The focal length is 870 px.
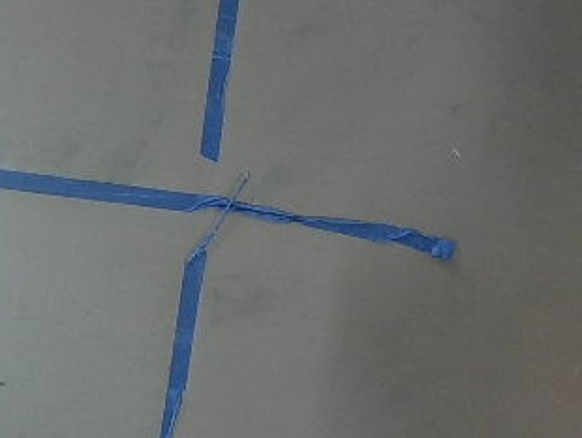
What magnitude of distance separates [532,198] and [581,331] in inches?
3.13

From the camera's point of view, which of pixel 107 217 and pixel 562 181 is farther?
pixel 562 181

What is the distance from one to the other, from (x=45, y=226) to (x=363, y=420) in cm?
20.2

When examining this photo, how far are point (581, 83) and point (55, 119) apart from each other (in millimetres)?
277

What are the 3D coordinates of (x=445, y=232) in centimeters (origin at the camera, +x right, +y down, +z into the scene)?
(8.2, 0.7, 48.1)

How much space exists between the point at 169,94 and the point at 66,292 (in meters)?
0.12

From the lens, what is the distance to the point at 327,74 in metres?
0.46

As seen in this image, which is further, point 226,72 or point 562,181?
point 562,181

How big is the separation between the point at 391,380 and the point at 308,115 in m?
0.15

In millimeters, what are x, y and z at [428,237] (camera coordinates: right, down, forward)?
(73, 10, 480)

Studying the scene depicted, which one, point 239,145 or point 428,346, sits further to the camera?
point 428,346

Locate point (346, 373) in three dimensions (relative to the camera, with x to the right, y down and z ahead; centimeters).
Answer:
(2.9, 8.3, 48.8)

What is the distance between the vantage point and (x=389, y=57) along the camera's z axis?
1.506ft

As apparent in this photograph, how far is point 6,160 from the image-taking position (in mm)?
442

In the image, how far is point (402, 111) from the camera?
1.527ft

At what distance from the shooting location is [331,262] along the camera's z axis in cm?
47.5

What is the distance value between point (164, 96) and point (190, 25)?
0.129ft

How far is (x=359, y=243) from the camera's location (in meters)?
0.48

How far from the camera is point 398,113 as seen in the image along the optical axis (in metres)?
0.47

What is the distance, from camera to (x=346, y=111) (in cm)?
46.1

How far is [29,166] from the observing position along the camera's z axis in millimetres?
444
